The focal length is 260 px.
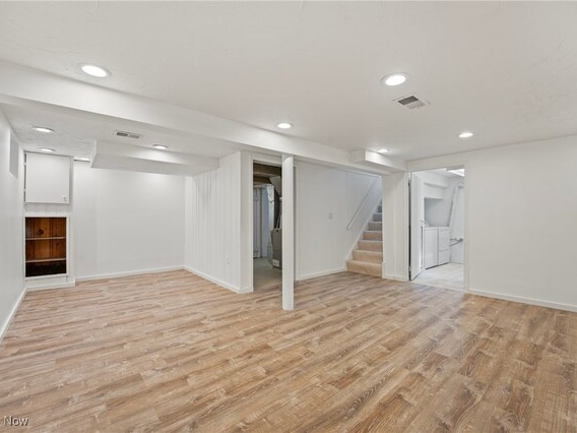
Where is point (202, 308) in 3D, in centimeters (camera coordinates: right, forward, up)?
(-120, 377, -130)

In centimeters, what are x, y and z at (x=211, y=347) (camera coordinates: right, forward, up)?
(-75, 264, -130)

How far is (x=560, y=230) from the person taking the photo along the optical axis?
3.66 metres

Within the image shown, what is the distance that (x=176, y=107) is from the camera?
271 centimetres

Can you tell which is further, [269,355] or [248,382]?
[269,355]

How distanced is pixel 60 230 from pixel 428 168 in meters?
7.24

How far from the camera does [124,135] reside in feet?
12.2

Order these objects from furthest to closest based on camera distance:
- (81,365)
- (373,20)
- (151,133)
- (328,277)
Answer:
1. (328,277)
2. (151,133)
3. (81,365)
4. (373,20)

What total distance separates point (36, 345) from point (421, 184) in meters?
6.67

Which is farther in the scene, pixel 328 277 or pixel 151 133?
pixel 328 277

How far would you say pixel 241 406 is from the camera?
1.80m

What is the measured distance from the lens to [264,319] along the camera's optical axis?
333cm

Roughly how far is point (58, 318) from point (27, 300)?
4.35ft

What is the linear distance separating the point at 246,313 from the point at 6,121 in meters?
3.61

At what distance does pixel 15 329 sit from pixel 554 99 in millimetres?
6213

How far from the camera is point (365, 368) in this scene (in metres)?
2.22

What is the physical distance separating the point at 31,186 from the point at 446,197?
985 centimetres

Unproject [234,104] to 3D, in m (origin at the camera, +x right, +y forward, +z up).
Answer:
(-0.54, 2.66, 1.13)

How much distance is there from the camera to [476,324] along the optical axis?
3109mm

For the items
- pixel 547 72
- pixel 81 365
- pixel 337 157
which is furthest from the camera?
pixel 337 157

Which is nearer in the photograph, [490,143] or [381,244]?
[490,143]

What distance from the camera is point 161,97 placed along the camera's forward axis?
251 cm

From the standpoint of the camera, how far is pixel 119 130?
11.4ft
